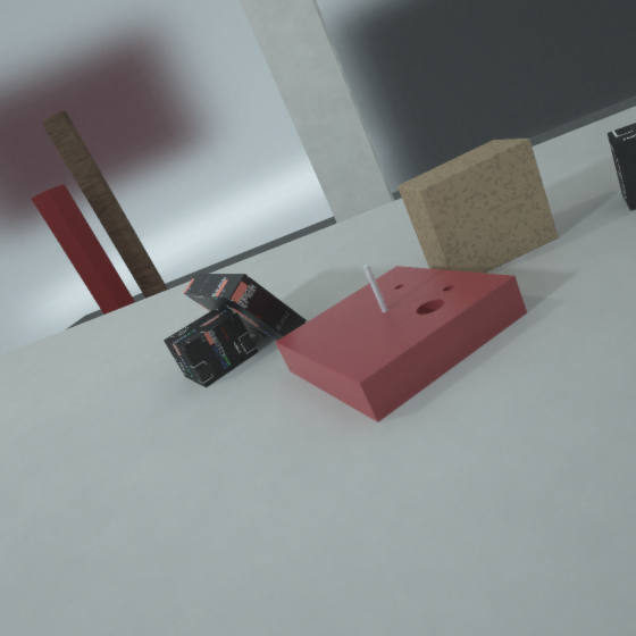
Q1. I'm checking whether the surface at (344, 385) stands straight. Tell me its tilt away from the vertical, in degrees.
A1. 0 degrees

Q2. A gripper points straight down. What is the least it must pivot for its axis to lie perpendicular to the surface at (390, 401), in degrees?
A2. 90 degrees

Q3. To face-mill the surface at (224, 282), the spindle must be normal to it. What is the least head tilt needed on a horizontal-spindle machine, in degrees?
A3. 64 degrees

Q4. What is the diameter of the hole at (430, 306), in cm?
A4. 2 centimetres

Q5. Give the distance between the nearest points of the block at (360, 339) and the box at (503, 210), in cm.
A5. 2 centimetres

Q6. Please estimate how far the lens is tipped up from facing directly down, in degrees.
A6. 71 degrees

